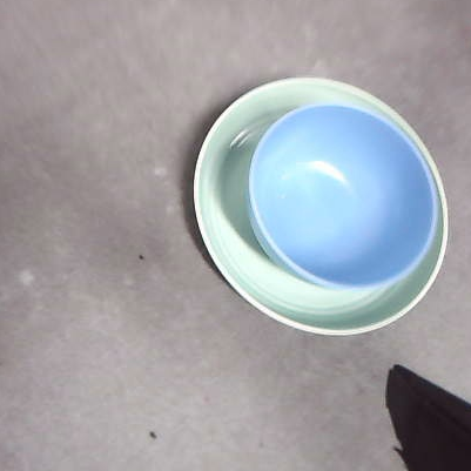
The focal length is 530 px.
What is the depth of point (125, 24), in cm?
43.5
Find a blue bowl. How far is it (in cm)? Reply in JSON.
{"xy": [343, 195], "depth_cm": 42.7}
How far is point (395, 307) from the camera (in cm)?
39.6
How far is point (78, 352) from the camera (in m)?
0.362
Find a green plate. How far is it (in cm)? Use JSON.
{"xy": [224, 197], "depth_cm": 40.5}
